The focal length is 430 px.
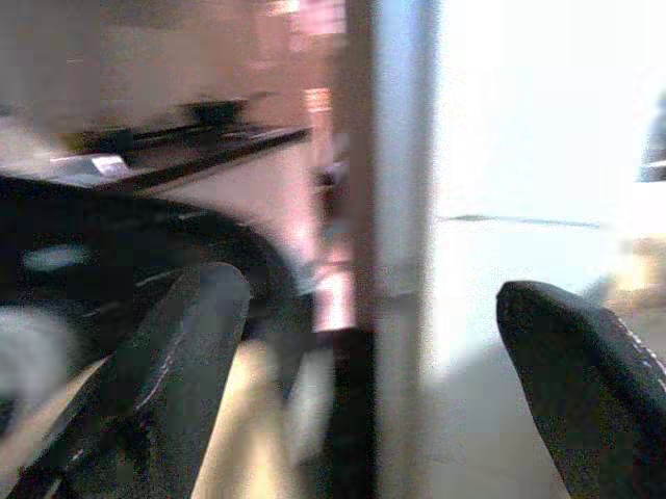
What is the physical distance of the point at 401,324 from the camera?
42.3cm

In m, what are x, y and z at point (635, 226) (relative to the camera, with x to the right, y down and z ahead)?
(0.236, -0.020, 0.334)

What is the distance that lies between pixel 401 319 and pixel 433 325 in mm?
32

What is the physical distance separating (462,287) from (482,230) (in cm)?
6.0

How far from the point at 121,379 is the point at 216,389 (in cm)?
2.5

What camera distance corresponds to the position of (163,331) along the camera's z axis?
69 millimetres

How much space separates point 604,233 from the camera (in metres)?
0.34

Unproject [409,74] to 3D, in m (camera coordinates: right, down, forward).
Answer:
(0.055, -0.135, 0.322)

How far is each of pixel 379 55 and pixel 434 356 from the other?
0.29m

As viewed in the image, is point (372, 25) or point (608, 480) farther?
point (372, 25)

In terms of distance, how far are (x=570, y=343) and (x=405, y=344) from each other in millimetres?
371

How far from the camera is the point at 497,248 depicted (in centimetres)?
36.8

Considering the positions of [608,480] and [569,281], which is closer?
[608,480]

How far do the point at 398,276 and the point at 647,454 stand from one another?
34.1cm

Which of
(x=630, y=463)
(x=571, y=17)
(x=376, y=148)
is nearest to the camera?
(x=630, y=463)

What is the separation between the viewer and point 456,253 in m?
0.38

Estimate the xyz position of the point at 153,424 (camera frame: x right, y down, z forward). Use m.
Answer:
(-0.026, 0.025, 0.060)

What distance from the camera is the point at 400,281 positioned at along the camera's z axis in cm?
40.0

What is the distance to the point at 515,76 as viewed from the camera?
0.31 m

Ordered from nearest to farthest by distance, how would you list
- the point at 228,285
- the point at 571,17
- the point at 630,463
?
the point at 630,463 < the point at 228,285 < the point at 571,17

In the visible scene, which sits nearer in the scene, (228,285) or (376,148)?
(228,285)

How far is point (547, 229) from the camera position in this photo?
0.35 meters

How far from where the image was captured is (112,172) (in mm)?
955
